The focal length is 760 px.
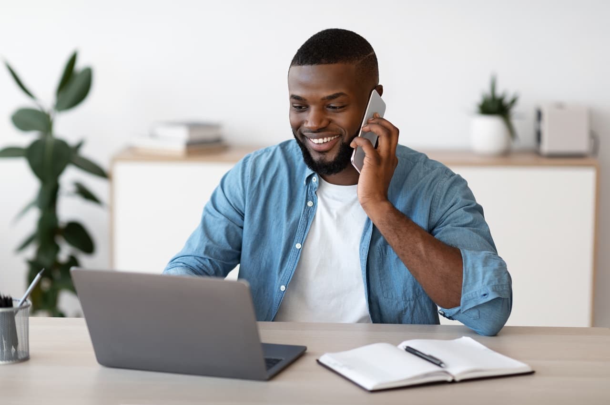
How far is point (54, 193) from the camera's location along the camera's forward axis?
10.4ft

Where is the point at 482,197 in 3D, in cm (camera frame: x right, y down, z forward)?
(72, -2, 310)

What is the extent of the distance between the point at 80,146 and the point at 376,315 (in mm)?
1872

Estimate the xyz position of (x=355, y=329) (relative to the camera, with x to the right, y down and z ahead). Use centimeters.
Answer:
(10, 25, 154)

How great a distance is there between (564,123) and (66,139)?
2.17 m

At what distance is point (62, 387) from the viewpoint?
1.24 meters

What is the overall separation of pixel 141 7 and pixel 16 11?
21.8 inches

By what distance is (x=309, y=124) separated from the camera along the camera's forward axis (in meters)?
1.80

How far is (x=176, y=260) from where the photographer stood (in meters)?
1.81

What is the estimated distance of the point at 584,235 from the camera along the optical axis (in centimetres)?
311

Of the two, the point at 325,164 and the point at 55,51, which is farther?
the point at 55,51

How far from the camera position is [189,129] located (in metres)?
3.15

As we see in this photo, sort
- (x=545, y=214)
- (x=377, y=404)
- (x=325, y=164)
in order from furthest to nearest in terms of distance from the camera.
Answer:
(x=545, y=214)
(x=325, y=164)
(x=377, y=404)

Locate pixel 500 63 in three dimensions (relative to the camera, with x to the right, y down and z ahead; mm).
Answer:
(853, -607, 3342)

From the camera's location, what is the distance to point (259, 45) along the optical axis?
3.37 metres

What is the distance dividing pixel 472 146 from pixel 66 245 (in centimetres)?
184

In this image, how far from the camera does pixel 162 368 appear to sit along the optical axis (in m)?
1.29

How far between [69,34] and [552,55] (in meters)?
2.12

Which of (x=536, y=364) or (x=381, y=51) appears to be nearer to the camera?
(x=536, y=364)

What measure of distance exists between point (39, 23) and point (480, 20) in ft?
6.34

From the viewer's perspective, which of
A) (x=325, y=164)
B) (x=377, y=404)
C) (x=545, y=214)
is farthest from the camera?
(x=545, y=214)

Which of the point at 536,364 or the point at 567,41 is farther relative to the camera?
the point at 567,41

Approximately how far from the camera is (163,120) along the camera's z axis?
3430mm
